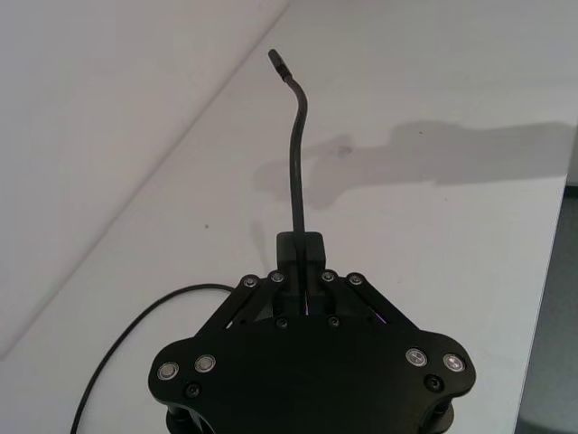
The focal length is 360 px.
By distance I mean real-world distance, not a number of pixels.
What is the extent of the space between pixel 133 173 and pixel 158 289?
179 millimetres

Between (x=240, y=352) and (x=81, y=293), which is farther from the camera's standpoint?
(x=81, y=293)

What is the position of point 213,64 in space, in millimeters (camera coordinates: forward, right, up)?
(566, -119, 246)

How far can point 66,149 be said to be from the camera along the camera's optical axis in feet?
1.223

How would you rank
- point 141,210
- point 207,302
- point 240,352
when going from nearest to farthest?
point 240,352 < point 207,302 < point 141,210

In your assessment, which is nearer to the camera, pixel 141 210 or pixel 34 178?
pixel 34 178

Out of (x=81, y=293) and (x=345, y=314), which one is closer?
(x=345, y=314)

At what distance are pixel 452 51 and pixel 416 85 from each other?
10.0 cm

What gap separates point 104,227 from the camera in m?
0.441

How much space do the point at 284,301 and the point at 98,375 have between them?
0.254 metres

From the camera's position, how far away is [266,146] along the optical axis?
1.602ft

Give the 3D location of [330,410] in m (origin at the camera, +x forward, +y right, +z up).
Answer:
(0.086, 0.010, -0.047)

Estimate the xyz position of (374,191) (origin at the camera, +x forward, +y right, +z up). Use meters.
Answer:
(0.383, 0.093, 0.029)

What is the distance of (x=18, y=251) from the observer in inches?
13.78

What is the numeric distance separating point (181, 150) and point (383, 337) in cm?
49.3

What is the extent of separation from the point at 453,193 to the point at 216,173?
291mm

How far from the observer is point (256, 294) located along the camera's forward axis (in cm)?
13.9

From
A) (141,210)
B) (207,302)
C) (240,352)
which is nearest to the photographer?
(240,352)

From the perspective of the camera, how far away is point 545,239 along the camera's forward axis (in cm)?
30.0

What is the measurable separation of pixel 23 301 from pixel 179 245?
16.6 centimetres

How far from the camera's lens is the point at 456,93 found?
0.468 metres

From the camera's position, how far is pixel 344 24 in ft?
2.194

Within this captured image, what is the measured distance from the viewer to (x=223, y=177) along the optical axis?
0.465 m
